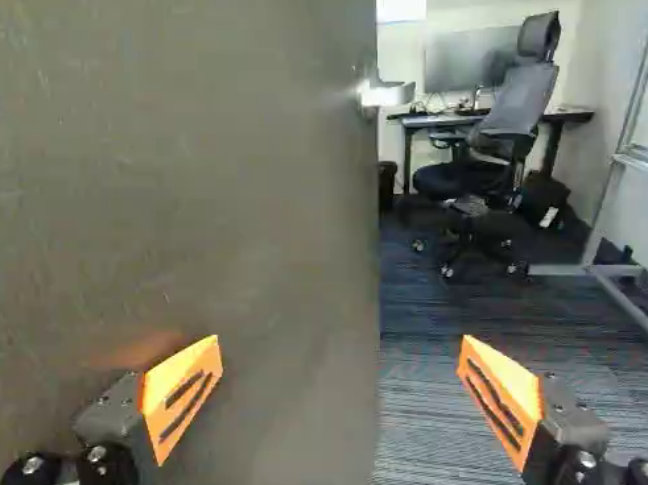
<question>Depth estimate for the desk seen at (558, 114), please.
[a] 2.20 m
[b] 1.04 m</question>
<answer>[a]</answer>
<question>Depth estimate for the surface at (548, 169), please.
[a] 1.59 m
[b] 0.97 m
[c] 2.60 m</question>
<answer>[c]</answer>
<question>Depth estimate for the surface at (640, 233), please.
[a] 1.59 m
[b] 0.85 m</question>
<answer>[a]</answer>
<question>Depth estimate for the surface at (483, 318), please.
[a] 0.77 m
[b] 0.41 m
[c] 1.43 m</question>
<answer>[c]</answer>
